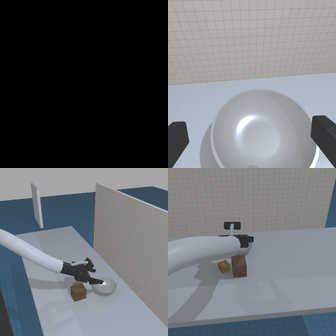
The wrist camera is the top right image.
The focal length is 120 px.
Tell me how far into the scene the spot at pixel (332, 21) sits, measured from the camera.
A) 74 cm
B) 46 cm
B
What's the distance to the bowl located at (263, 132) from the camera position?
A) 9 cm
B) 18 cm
B
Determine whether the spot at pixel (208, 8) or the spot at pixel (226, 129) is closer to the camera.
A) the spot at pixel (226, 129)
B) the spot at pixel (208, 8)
A
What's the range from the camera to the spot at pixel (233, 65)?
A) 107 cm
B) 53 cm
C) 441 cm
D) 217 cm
B
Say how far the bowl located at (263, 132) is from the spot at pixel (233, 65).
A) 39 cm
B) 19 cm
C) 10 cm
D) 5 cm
A
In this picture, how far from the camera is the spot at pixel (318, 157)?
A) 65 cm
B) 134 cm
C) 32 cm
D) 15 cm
D
